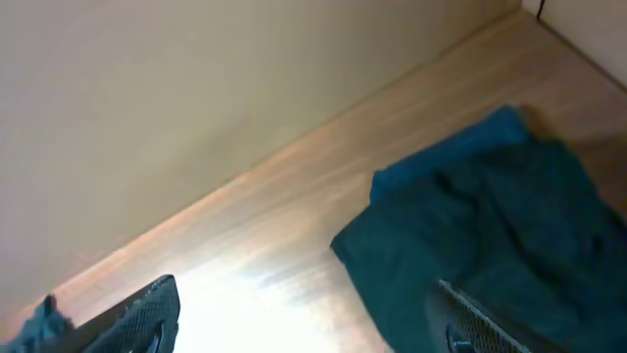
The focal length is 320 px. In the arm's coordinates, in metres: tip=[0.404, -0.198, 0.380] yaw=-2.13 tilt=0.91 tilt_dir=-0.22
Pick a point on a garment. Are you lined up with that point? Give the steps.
Garment: at (500, 131)
Going straight down, the gripper lands at: (426, 309)
Gap right in the picture ≈ 0.127 m
Gap up in the picture ≈ 0.222 m
Picture right, in the arm's axes = (cos(yaw), sin(yaw)) = (cos(-2.13), sin(-2.13)) = (-0.531, -0.848)
Picture up, in the arm's axes = (-sin(yaw), cos(yaw)) = (0.848, -0.531)
Move = gap right * picture right + gap up * picture up = 0.127 * (-0.531, -0.848) + 0.222 * (0.848, -0.531) = (0.121, -0.226) m
Target = tip + move = (0.404, -0.198) + (0.121, -0.226) = (0.525, -0.424) m
Distance to move = sqrt(0.121^2 + (-0.226)^2) = 0.256 m
Lined up (within 0.02 m)? 0.256 >= 0.02, so no
